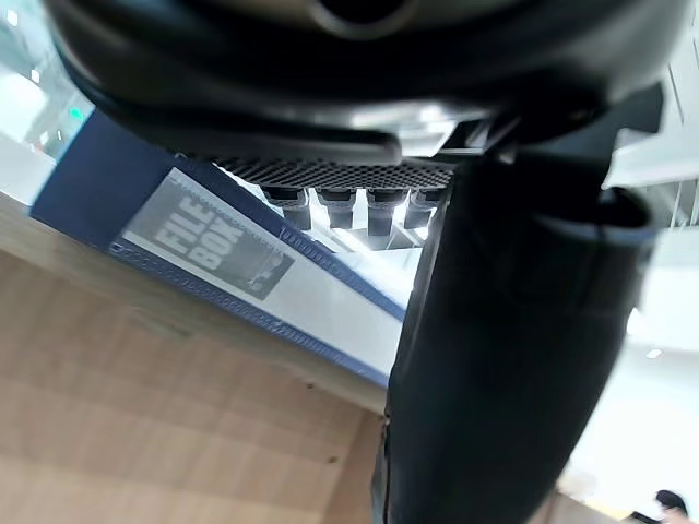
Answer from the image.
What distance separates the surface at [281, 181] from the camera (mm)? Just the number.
85
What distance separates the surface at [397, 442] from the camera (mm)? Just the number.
67
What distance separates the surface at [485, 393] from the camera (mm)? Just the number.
53
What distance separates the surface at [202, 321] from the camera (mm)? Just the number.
127
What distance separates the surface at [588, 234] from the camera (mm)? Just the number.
45
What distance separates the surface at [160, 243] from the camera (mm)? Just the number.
110
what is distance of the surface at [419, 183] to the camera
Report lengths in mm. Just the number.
77
